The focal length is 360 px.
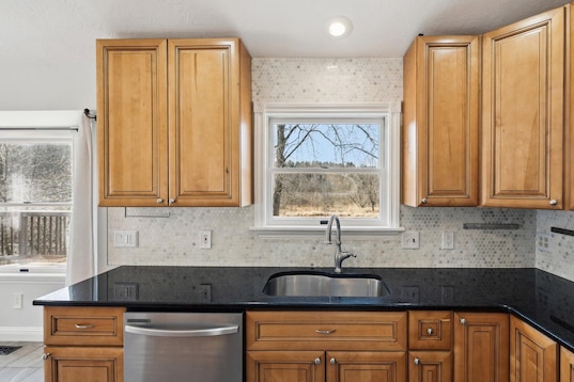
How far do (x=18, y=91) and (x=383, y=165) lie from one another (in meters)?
2.66

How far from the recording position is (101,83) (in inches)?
83.1

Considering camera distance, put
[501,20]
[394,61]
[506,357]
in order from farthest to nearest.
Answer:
[394,61] > [501,20] > [506,357]

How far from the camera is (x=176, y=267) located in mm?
2424

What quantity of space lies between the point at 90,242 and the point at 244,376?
67.0 inches

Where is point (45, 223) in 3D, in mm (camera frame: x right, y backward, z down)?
(-2147, -3288, 293)

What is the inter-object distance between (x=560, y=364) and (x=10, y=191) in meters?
4.10

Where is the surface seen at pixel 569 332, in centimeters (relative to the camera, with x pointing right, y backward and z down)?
(104, -124, 52)

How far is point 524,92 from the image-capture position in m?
1.71

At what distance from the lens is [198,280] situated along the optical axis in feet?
6.88

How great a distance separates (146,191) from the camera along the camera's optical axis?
2.11m

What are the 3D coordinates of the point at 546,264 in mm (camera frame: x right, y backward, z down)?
(1630, -2141, 460)

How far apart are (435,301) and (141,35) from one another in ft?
7.18

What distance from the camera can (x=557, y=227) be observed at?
203 cm

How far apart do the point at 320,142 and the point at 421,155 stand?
76 cm

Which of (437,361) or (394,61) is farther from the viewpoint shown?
(394,61)

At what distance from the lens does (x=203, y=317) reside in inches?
65.7

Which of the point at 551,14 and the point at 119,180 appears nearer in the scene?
the point at 551,14

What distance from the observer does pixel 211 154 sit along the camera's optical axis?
2.07 meters

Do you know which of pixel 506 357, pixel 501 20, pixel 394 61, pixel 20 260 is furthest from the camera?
pixel 20 260

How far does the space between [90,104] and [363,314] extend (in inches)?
93.4

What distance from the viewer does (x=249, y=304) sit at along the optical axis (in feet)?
5.44

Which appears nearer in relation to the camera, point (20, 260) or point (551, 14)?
point (551, 14)
